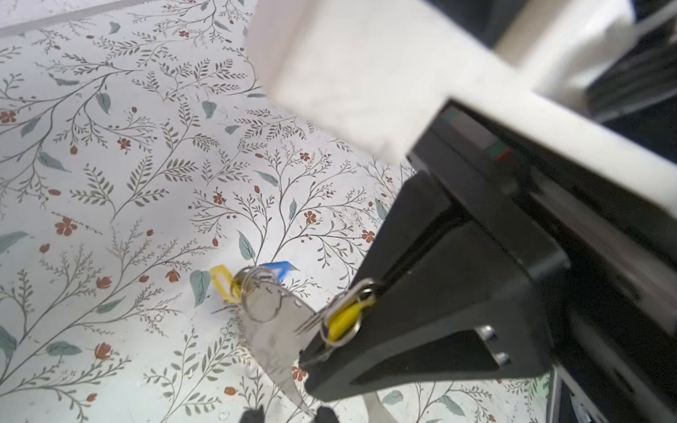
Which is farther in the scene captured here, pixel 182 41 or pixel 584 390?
pixel 182 41

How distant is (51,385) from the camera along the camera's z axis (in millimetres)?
217

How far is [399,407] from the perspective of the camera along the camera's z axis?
332 mm

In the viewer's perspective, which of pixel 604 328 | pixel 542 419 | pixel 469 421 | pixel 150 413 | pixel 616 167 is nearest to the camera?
pixel 616 167

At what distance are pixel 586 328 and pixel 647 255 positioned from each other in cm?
2.4

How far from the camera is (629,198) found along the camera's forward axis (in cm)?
8.8

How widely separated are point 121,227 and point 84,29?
11.03 inches

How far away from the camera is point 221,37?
52.5cm

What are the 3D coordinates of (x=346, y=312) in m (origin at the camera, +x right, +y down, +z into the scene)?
(0.001, 0.030, 0.113)

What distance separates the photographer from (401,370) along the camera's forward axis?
12.8 cm

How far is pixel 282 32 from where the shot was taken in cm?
4.9

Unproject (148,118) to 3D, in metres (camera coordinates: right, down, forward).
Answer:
(-0.219, -0.099, 0.380)

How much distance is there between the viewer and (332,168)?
472mm

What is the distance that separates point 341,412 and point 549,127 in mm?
300

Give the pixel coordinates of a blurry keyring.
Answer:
[243,285]

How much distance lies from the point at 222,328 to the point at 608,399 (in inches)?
10.30

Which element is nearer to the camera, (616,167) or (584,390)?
(616,167)

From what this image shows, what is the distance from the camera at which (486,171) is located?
10.8 centimetres
